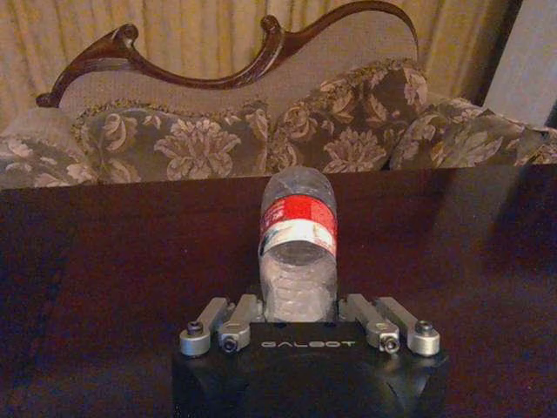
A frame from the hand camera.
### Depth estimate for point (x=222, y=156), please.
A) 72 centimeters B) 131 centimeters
B) 131 centimeters

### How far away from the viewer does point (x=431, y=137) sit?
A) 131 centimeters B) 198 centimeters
A) 131 centimeters

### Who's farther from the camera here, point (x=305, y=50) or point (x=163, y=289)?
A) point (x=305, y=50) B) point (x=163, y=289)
A) point (x=305, y=50)

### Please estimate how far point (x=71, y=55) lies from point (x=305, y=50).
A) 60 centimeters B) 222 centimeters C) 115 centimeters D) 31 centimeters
C) 115 centimeters

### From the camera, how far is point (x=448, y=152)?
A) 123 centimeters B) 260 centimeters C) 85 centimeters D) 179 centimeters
A) 123 centimeters

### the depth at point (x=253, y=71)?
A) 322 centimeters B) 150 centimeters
B) 150 centimeters

